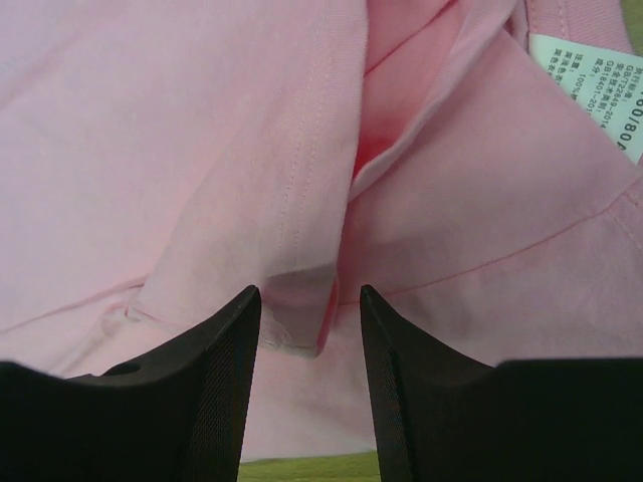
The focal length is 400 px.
Could you estimate how far the white label is from the fingertips of the gripper?
(A) 16.9 cm
(B) 24.3 cm
(C) 11.8 cm
(D) 34.9 cm
C
Could you estimate how far the pink cloth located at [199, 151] is from the fingertips of the gripper?
(A) 3.4 cm
(B) 5.4 cm
(C) 8.6 cm
C
